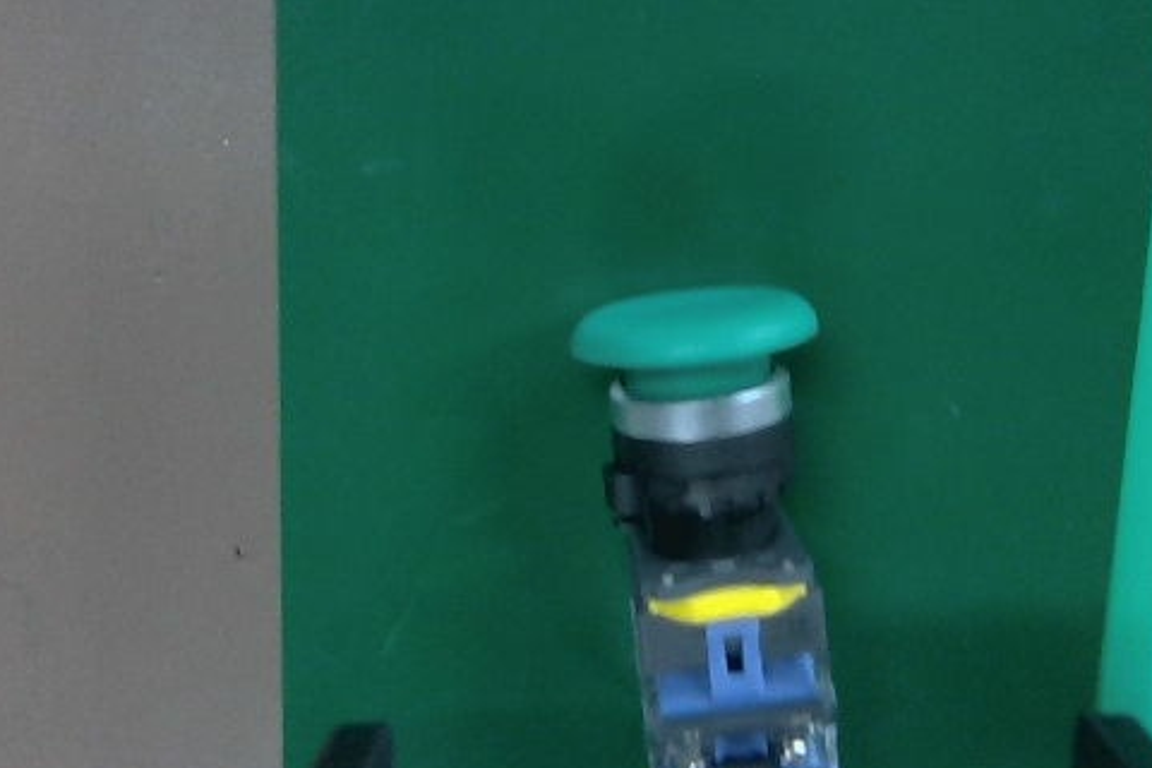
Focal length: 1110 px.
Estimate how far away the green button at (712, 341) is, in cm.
18.3
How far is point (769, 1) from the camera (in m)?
0.179
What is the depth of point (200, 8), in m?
0.241
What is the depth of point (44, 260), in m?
0.248
